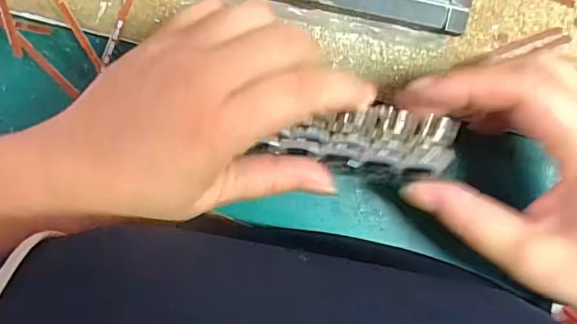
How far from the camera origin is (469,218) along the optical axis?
0.220 m

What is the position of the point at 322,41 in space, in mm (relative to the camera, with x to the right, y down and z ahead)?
(17, -61, 270)

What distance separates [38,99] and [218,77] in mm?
130

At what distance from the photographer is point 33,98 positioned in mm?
278

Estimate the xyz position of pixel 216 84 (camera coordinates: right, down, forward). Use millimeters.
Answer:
(-27, -29, 199)

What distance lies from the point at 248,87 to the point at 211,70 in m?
0.016

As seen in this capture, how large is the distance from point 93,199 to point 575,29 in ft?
0.814

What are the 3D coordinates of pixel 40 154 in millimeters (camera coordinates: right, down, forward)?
(-99, -3, 211)

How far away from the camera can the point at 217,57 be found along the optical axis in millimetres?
204

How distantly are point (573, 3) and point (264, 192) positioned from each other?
0.615 feet

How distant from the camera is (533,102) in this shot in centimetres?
19.7

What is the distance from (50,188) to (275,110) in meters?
0.092

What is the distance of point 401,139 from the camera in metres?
0.237

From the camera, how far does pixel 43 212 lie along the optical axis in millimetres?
203

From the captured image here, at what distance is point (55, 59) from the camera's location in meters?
0.276

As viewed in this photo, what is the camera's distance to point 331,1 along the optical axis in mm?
250

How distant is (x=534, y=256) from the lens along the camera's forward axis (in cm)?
20.9
